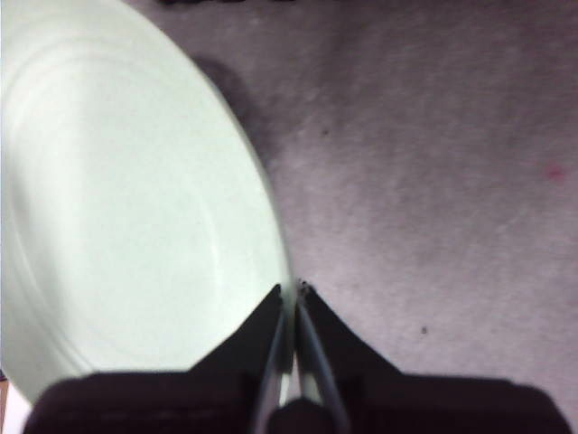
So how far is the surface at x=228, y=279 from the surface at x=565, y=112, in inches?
roughly 8.9 inches
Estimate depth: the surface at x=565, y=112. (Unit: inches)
Estimated at 9.7 inches.
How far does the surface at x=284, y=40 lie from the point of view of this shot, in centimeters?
It's about 34.5 centimeters away.
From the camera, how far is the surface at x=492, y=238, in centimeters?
Close to 26.8 centimeters.
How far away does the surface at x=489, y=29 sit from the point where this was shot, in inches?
10.4 inches or so.
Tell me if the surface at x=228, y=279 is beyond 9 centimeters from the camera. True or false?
True
